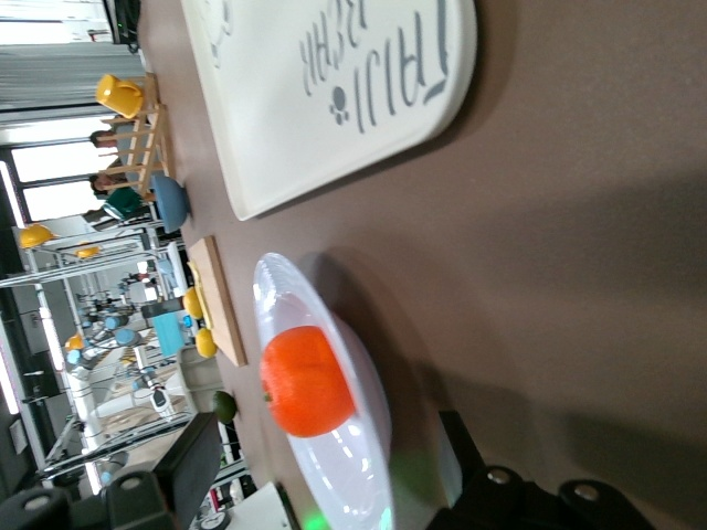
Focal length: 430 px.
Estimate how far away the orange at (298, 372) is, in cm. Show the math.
Actual size ≈ 7.0 cm
Opposite edges: (282, 333), (323, 433)
Apparent size = √((323 − 282)² + (433 − 333)²) = 108 px
Depth = focal length × actual size ÷ apparent size = 430 × 7.0 ÷ 108 = 27.9 cm
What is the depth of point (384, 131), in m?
0.192
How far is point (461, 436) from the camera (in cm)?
13.0
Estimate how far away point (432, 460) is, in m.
0.231
